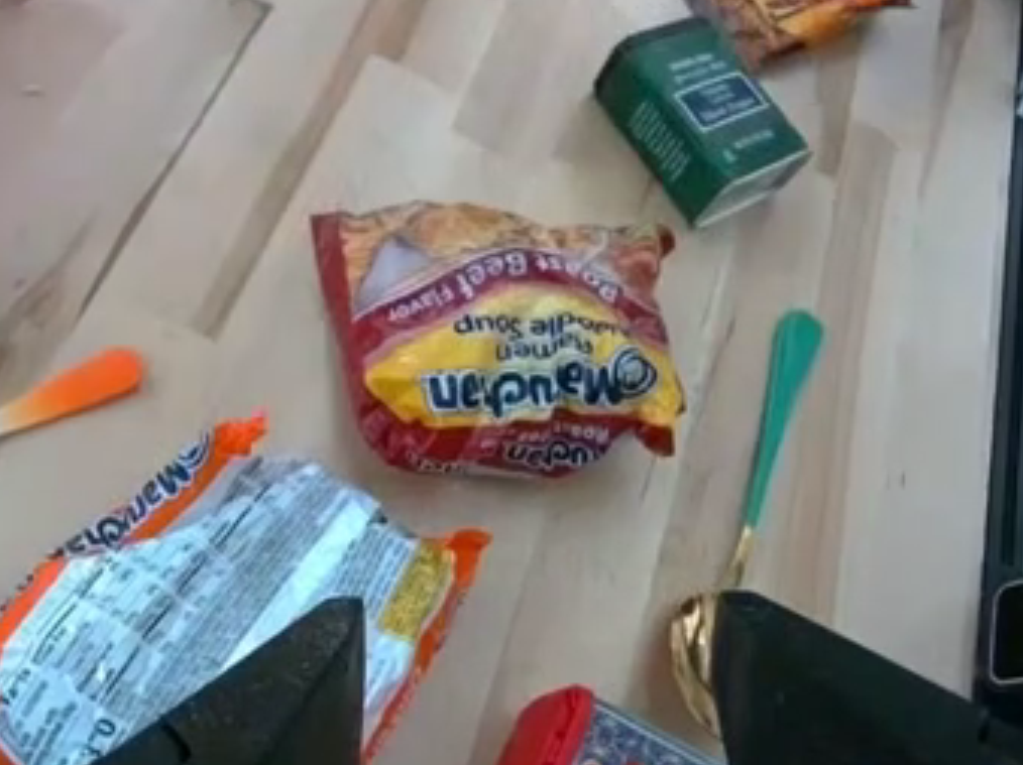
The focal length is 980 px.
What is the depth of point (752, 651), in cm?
9.3
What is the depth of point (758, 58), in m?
0.47
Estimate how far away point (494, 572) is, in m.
0.34
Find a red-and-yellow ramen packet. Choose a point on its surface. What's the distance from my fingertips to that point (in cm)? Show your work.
Where the fingertips would meet: pixel (544, 634), depth ≈ 11.0 cm
Red-and-yellow ramen packet: pixel (494, 340), depth ≈ 32.7 cm
Forward = object depth − fingertip depth = 32.7 − 11.0 = 21.7 cm
Right of the fingertips ≈ 0.4 cm
Down from the fingertips ≈ -6.0 cm
Distance = √(forward² + right² + down²) = √(21.7² + 0.4² + (-6.0)²) = 22.5 cm
